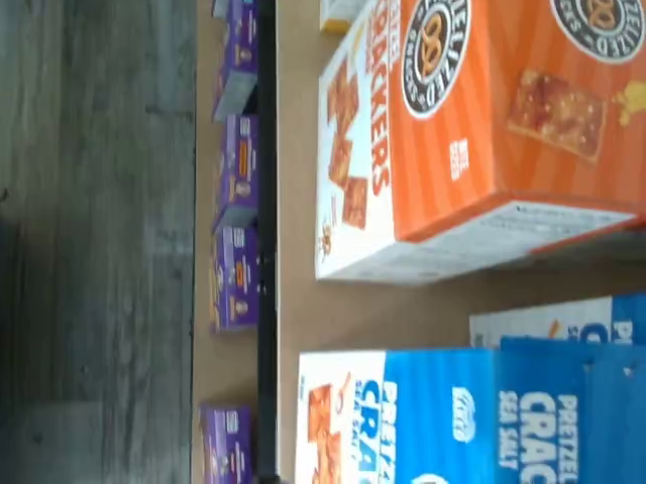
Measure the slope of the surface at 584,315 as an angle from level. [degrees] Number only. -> 89
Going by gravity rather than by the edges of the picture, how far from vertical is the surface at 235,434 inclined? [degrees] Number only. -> 87
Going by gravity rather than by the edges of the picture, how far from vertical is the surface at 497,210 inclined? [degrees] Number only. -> 0
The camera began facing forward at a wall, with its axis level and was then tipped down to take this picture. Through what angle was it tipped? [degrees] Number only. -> 71
